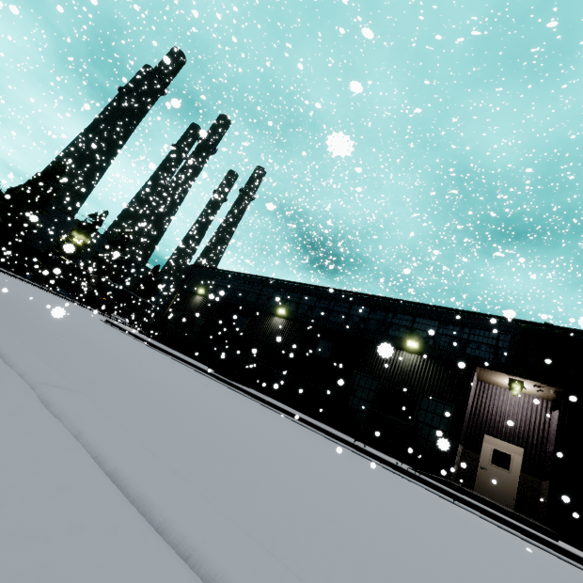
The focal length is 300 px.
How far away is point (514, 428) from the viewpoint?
542 inches

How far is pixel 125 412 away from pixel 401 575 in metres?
2.94

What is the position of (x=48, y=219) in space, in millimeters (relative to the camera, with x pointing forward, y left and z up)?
(55014, 44029, 12932)

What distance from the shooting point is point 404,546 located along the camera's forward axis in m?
3.05

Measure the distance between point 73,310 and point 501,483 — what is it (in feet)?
84.6

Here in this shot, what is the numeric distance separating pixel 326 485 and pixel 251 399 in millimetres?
10300

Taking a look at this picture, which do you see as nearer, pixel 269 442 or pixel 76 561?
pixel 76 561

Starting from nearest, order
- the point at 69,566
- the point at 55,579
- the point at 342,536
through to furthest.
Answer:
the point at 55,579, the point at 69,566, the point at 342,536

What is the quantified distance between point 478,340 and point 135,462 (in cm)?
1651

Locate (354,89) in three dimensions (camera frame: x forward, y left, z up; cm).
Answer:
(281, -59, 189)

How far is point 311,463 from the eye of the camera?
17.1 ft

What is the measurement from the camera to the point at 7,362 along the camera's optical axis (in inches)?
82.1

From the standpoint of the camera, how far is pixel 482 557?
410 cm

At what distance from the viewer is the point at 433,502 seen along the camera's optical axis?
7.38m

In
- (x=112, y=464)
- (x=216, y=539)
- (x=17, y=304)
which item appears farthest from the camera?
(x=17, y=304)

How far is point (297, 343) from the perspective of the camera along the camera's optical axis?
19.4 meters

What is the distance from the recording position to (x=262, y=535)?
1.97 metres

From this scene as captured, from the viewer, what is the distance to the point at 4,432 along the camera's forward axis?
1.23 meters

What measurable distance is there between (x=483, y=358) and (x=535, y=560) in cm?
946

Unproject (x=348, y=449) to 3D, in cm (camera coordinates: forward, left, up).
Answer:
(1111, -211, -587)

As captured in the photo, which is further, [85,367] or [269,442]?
[269,442]

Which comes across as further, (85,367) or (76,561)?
(85,367)

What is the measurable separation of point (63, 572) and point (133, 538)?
244 mm
